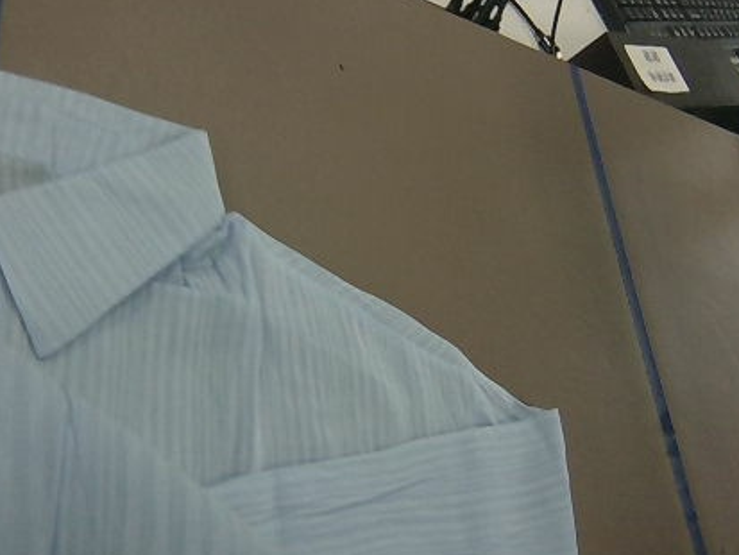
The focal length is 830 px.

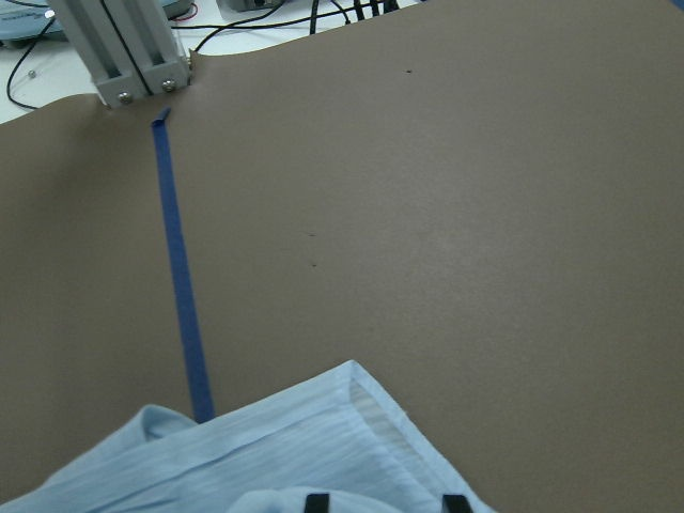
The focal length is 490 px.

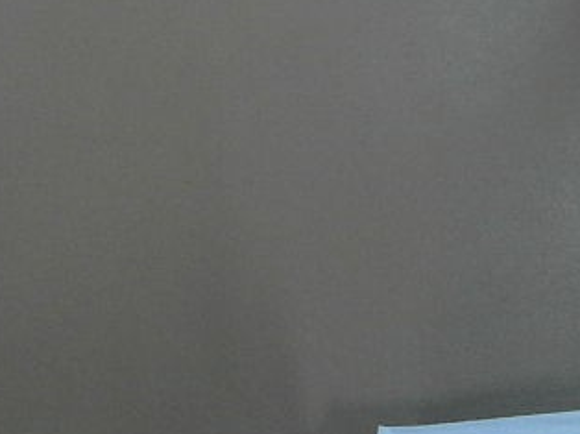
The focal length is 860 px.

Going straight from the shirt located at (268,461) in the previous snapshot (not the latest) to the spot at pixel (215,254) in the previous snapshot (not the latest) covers 12.5 cm.
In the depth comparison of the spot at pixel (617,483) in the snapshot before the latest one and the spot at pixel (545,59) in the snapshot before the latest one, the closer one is the spot at pixel (617,483) in the snapshot before the latest one.
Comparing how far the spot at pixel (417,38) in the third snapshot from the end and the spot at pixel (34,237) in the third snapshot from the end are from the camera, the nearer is the spot at pixel (34,237) in the third snapshot from the end.
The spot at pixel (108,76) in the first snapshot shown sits 36.1 cm from the camera.
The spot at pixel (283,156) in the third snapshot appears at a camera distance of 28.5 cm.
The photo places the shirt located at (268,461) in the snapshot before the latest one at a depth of 21.8 cm.
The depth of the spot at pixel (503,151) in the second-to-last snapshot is 31.2 cm.
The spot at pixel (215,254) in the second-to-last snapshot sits 29.1 cm from the camera.
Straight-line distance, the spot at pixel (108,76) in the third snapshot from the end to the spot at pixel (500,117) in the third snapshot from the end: 26.5 cm.
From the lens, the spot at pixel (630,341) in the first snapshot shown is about 52.3 cm away.
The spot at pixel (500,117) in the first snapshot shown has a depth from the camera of 53.7 cm.
